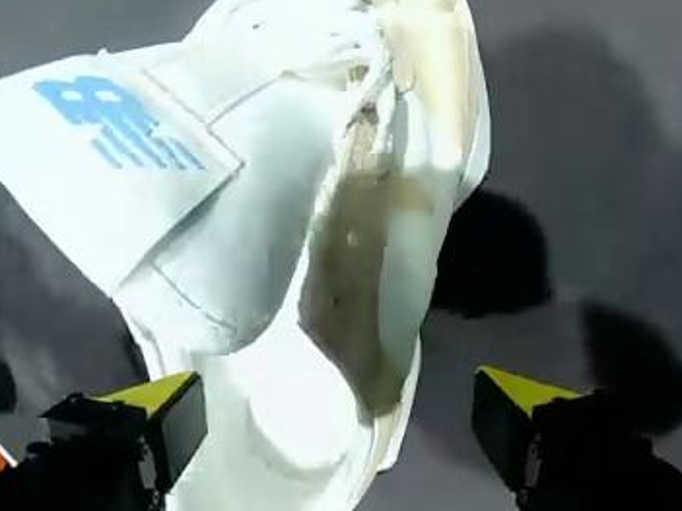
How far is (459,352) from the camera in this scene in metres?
0.189

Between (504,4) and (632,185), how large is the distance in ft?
0.356

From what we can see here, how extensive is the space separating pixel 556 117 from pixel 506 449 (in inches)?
5.89

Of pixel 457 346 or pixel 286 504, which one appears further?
pixel 457 346

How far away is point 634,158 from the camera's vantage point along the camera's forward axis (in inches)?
6.18

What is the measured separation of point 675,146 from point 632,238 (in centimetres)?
5.3

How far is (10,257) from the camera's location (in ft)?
0.929

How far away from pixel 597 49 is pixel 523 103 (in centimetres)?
5.3

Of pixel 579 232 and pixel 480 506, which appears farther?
pixel 480 506

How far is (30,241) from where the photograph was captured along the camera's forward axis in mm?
271

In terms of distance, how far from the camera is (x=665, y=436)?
0.527 ft

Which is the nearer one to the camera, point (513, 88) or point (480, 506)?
point (513, 88)

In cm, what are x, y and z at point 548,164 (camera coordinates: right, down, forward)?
(9.6, -4.1, 16.9)

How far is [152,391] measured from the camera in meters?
0.091

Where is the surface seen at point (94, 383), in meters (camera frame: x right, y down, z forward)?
(-0.186, 0.100, 0.262)

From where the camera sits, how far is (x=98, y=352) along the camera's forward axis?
257 millimetres

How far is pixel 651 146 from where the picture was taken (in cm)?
15.3

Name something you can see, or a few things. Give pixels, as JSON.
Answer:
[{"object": "shoe", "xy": [294, 228]}]
